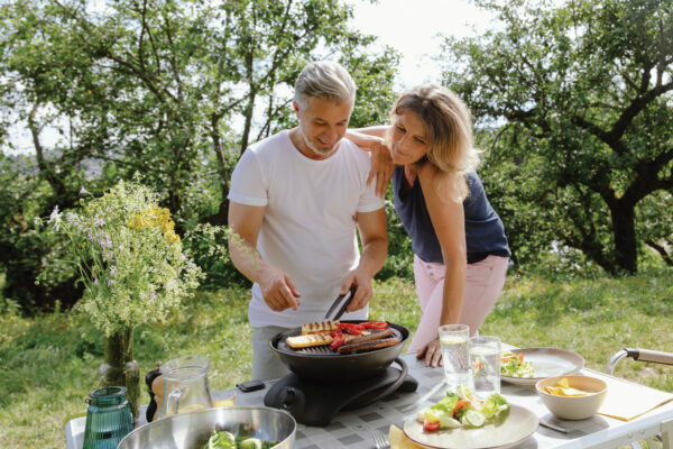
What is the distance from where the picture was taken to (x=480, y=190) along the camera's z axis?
7.73 ft

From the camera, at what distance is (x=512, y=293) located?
254 inches

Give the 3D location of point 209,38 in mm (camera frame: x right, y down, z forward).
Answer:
(-1473, -2148, 6457)

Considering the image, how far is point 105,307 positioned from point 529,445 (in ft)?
3.42

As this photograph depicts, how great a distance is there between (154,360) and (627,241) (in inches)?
313

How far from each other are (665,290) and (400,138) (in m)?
5.17

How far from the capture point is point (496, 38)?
9148mm

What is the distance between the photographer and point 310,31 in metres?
6.80

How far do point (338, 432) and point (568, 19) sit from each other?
8.92 m

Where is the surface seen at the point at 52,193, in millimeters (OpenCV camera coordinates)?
(-3288, -357, 6453)

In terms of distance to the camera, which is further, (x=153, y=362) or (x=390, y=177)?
(x=153, y=362)

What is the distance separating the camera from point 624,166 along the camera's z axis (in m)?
8.11

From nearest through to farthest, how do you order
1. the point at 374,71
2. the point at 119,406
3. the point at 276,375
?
1. the point at 119,406
2. the point at 276,375
3. the point at 374,71

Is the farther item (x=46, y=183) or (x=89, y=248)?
(x=46, y=183)

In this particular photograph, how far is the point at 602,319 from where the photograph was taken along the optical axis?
16.9 ft

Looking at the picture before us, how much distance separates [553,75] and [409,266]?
3901 mm

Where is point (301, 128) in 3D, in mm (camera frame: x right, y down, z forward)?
(-138, -376, 2186)

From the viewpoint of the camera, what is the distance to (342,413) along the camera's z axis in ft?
4.90

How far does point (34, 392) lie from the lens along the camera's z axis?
13.2ft

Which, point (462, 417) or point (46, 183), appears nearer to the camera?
point (462, 417)

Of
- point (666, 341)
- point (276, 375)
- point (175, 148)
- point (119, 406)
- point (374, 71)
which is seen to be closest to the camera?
point (119, 406)

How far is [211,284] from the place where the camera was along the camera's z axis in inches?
282

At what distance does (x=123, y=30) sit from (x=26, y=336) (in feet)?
11.7
